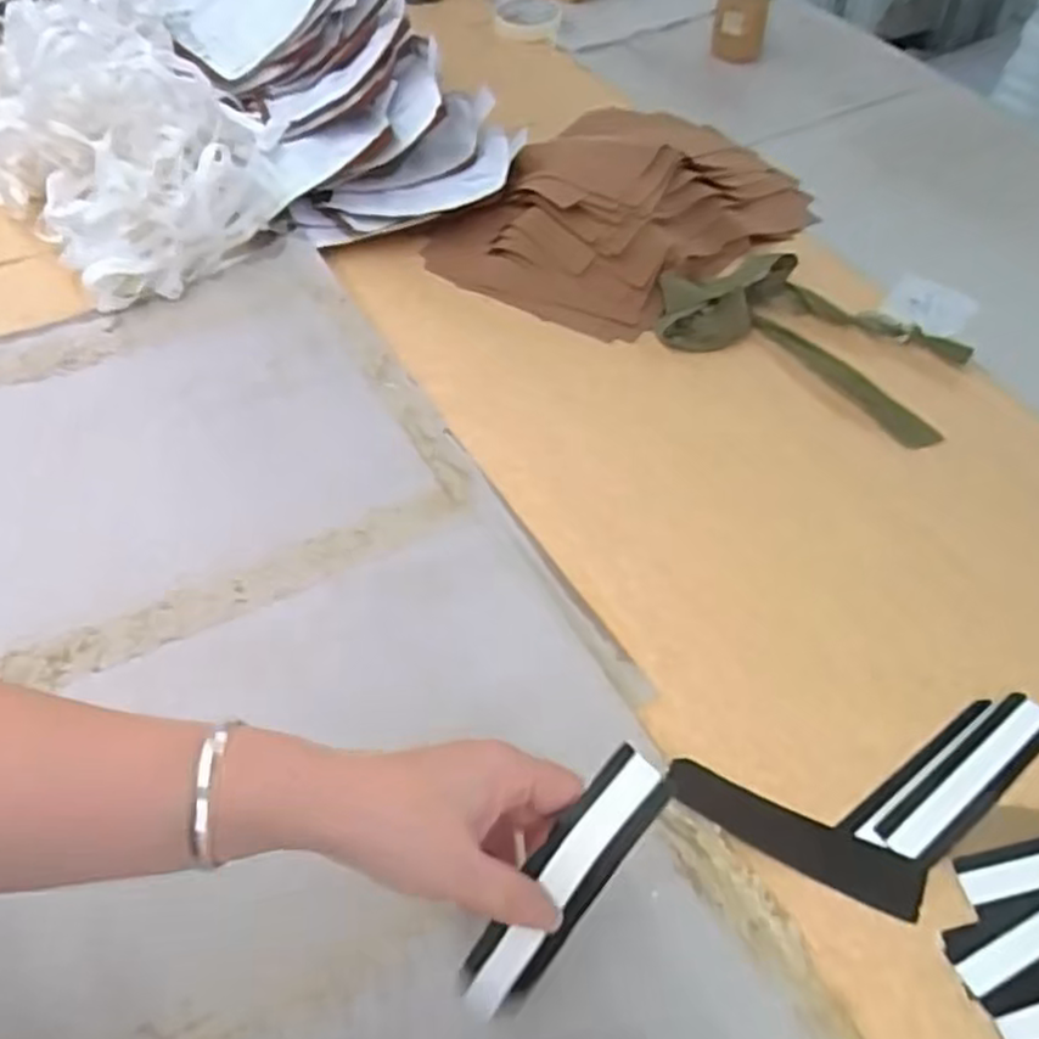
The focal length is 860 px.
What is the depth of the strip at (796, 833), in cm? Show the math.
Opposite edges: (668, 782), (923, 898)
Physical size ≈ 15.0 cm
Size in the image = √((923 − 668)² + (898 − 782)²) = 280 px
Distance = focal length × physical size / size in the image = 860 × 15.0 / 280 = 46.1 cm
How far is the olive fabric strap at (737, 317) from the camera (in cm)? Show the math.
Opposite edges: (656, 320), (944, 440)
Physical size ≈ 26.1 cm
Size in the image = √((944 − 656)² + (440 − 320)²) = 312 px
Distance = focal length × physical size / size in the image = 860 × 26.1 / 312 = 71.9 cm
